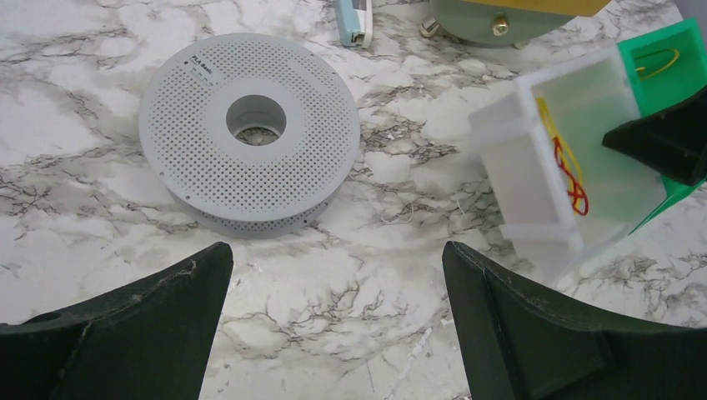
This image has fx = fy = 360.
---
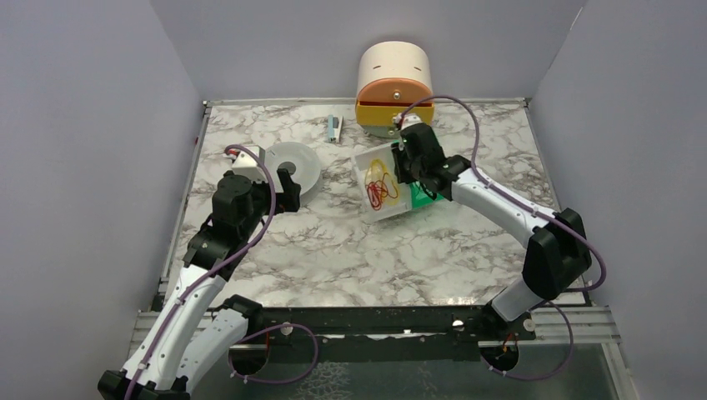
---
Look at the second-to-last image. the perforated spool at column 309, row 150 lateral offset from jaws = left 1.4 inches
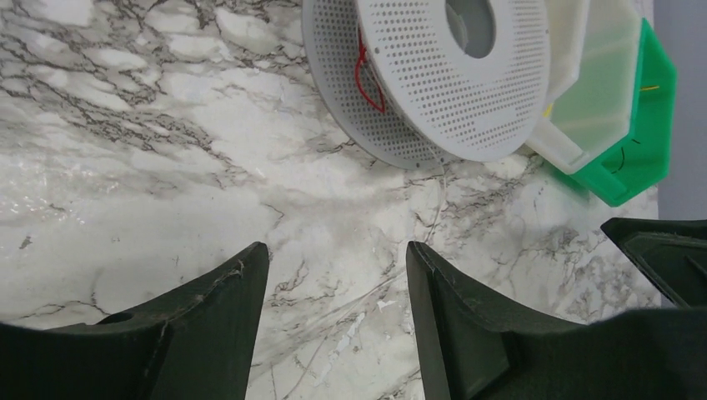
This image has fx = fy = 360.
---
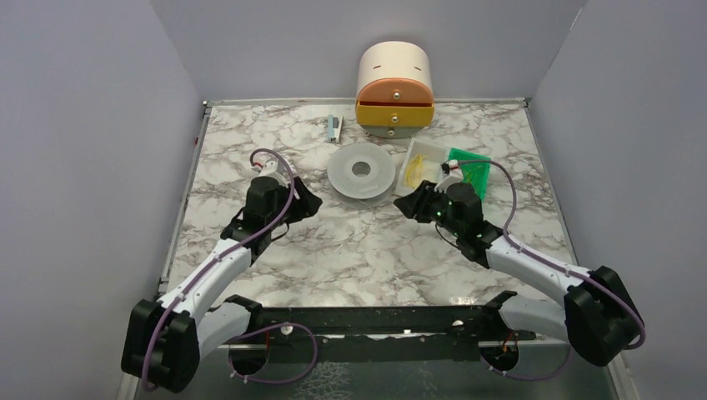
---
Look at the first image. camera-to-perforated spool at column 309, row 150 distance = 13.3 inches
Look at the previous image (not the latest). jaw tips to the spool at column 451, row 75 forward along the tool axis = 5.2 inches
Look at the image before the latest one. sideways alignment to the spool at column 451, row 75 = right 2.7 inches
